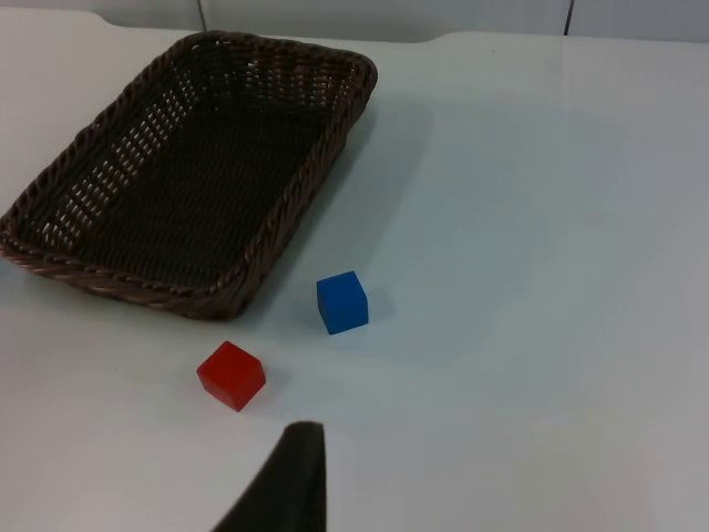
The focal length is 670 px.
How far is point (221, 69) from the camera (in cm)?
62.9
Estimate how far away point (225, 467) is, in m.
0.418
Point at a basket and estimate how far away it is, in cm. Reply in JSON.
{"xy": [171, 205], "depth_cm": 55.8}
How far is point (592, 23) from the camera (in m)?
0.700
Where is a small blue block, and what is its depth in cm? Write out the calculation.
Location: (343, 309)
Edge pixels: (334, 276), (350, 328)
Size in pixels = √((350 − 334)² + (328 − 276)²) = 54 px
Actual size ≈ 4.0 cm
Distance = focal length × actual size / size in pixels = 670 × 4.0 / 54 = 49.6 cm
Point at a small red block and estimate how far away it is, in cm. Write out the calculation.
Location: (233, 376)
Edge pixels: (211, 356), (254, 394)
Size in pixels = √((254 − 211)² + (394 − 356)²) = 57 px
Actual size ≈ 3.8 cm
Distance = focal length × actual size / size in pixels = 670 × 3.8 / 57 = 44.7 cm
